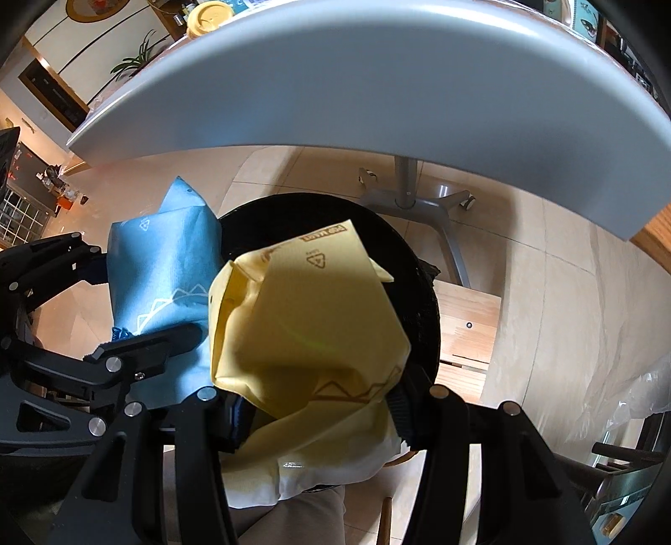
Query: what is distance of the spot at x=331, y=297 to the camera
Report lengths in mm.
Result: 72 millimeters.
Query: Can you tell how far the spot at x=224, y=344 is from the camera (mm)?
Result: 79 millimeters.
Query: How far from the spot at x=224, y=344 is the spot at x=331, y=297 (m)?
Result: 0.04 meters.
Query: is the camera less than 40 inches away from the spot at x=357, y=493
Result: Yep.
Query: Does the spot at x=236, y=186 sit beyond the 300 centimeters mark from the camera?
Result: Nope.
